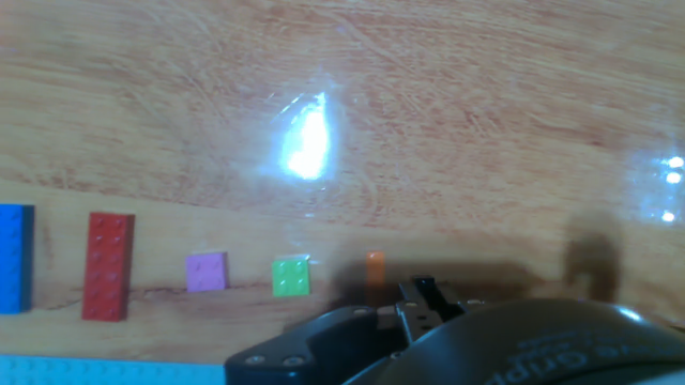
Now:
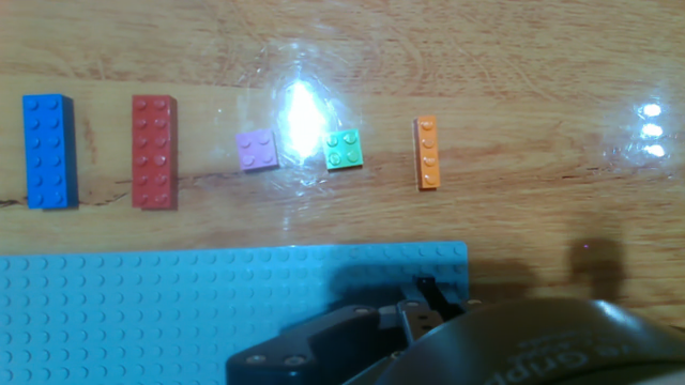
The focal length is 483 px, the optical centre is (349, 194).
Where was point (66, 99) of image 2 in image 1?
[27, 209]
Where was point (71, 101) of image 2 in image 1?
[32, 209]
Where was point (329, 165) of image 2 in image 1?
[275, 293]
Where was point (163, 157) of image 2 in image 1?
[115, 274]
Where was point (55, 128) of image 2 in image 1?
[13, 237]
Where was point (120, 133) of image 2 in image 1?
[77, 242]
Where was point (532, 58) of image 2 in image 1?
[484, 199]
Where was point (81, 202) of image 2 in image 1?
[35, 305]
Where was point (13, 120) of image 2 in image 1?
out of view
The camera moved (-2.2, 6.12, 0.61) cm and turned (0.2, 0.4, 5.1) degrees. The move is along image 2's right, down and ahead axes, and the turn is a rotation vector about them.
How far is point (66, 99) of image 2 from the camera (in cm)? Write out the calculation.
In image 1: (27, 209)
Lens distortion: small
Without the rotation = (27, 209) rotated by (-0.2, -0.4, -5.1) degrees = (25, 240)
Shift in y = 240 − 99 = 141 px
Pixels from centre = 240 − 194 = 46 px
Depth = (focal length × move down − pixels from centre × move ahead) / shift = (483 × 6.12 − 46 × 0.61) / 141 = (2955.96 − 28.06) / 141 = 2927.9 / 141 = 20.8 cm
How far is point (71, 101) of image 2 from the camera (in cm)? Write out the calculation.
In image 1: (32, 209)
Lens distortion: small
Without the rotation = (32, 209) rotated by (-0.2, -0.4, -5.1) degrees = (30, 239)
Shift in y = 239 − 101 = 138 px
Pixels from centre = 239 − 194 = 45 px
Depth = (focal length × move down − pixels from centre × move ahead) / shift = (483 × 6.12 − 45 × 0.61) / 138 = (2955.96 − 27.45) / 138 = 2928.51 / 138 = 21.2 cm
